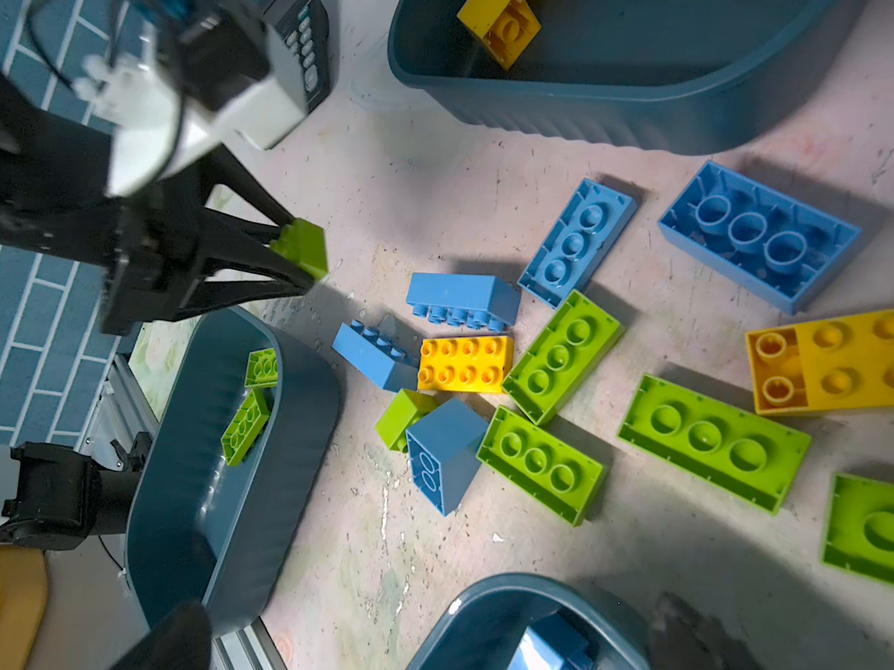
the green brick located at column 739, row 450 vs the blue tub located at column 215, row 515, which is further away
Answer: I'd go with the blue tub.
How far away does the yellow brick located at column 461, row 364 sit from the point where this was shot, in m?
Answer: The camera is 0.281 m from the yellow brick located at column 461, row 364.
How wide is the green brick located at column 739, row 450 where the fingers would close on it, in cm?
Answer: The green brick located at column 739, row 450: about 3.1 cm.
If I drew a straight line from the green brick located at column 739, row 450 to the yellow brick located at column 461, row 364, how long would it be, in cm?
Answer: 14.5 cm
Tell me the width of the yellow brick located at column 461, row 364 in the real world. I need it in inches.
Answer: Roughly 1.2 in.
